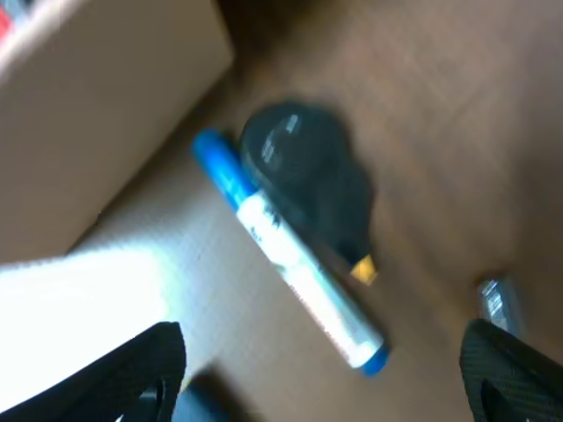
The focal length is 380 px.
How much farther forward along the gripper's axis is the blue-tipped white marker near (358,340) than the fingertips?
2.5 in
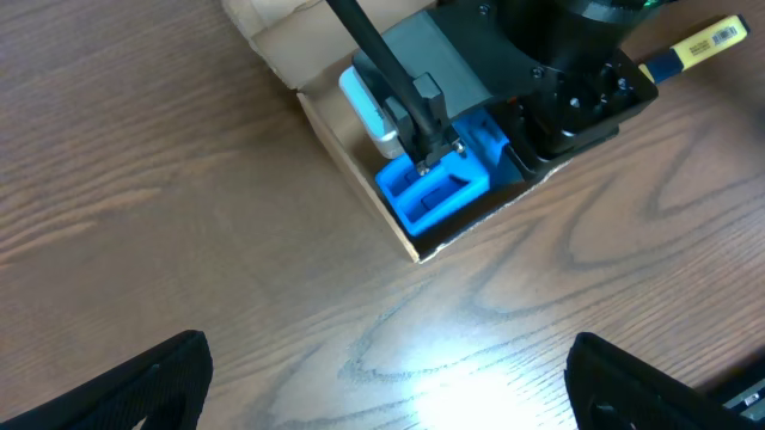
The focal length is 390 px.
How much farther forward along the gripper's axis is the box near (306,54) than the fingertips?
8.2 in
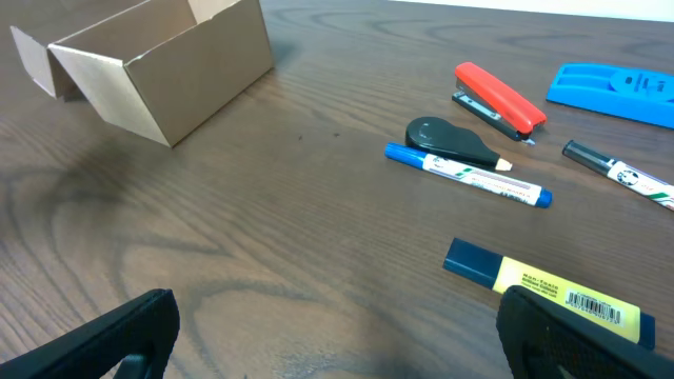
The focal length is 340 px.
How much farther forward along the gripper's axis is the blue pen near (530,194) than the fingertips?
6.5 in
